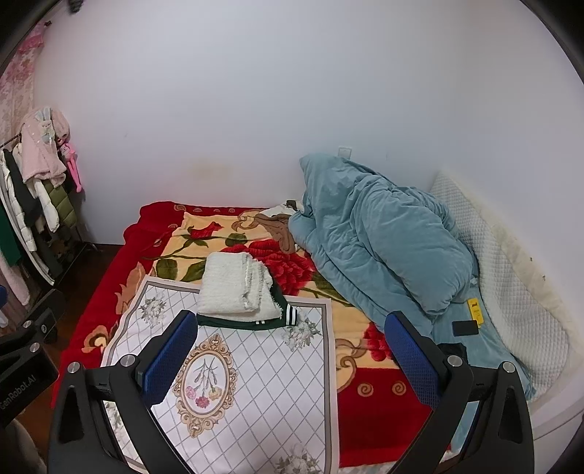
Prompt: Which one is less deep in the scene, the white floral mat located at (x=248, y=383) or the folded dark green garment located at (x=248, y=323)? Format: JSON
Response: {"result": "white floral mat"}

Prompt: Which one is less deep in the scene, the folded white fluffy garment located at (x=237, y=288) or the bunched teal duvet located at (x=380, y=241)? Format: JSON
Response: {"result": "folded white fluffy garment"}

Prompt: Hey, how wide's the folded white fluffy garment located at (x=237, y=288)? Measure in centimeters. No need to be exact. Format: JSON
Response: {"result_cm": 28}

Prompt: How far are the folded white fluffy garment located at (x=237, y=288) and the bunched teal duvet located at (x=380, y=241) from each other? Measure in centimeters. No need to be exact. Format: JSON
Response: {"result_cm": 63}

